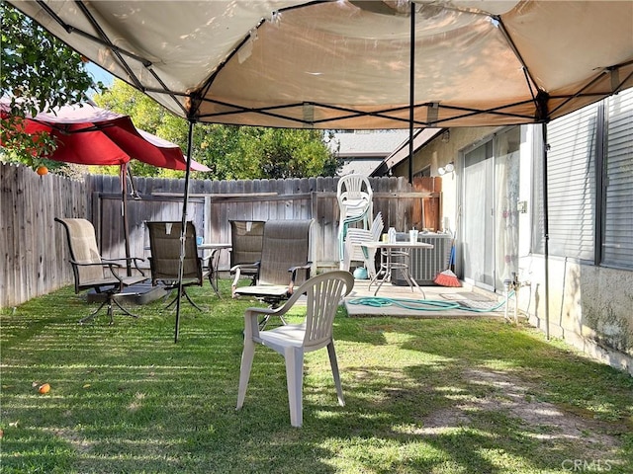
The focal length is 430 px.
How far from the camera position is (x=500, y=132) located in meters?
5.91

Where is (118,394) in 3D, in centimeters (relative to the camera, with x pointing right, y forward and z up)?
(-125, 271, -99)

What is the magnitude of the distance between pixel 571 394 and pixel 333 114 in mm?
3358

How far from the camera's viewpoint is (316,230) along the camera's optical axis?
8.52 metres

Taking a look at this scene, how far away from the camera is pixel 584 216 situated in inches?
149

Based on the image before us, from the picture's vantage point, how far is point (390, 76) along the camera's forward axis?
3.99 metres

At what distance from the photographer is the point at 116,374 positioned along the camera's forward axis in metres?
3.08

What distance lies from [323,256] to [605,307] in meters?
5.61

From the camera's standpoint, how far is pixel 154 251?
507cm

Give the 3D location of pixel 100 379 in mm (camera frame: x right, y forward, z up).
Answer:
(-1492, 2973, -987)

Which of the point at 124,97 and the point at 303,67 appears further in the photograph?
the point at 124,97

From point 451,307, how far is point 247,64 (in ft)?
11.9

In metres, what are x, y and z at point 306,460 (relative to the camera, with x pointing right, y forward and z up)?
(-0.05, 1.96, -1.02)

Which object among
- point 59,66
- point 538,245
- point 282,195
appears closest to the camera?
point 59,66

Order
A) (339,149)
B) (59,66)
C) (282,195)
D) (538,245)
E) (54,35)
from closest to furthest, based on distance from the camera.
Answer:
(54,35) → (59,66) → (538,245) → (282,195) → (339,149)

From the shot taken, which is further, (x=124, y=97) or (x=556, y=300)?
(x=124, y=97)

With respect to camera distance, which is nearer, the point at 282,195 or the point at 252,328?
the point at 252,328

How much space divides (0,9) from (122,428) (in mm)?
2938

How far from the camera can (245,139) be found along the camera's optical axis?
488 inches

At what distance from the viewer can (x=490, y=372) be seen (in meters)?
3.21

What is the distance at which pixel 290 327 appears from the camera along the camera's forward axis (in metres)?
2.79

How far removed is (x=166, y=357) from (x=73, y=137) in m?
4.08

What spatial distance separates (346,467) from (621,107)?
3329 mm
